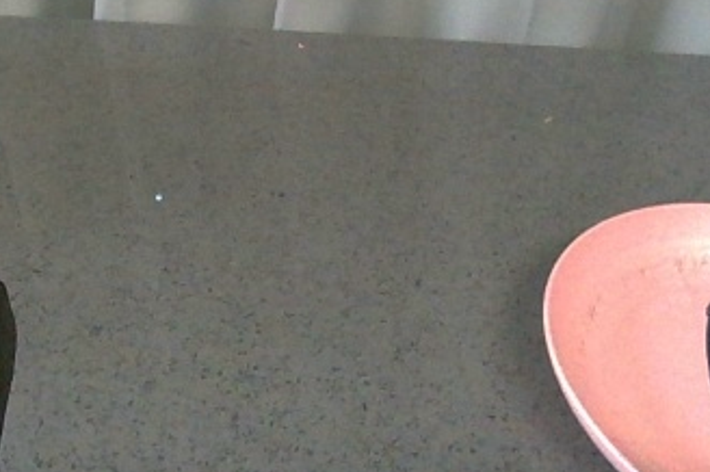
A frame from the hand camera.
### Left or right of the gripper: the plate at (633, 286)? Return JSON.
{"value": "right"}

### How far past the fingertips, in the pointing direction, is the plate at (633, 286), in meters? Return JSON.
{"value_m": 0.275}

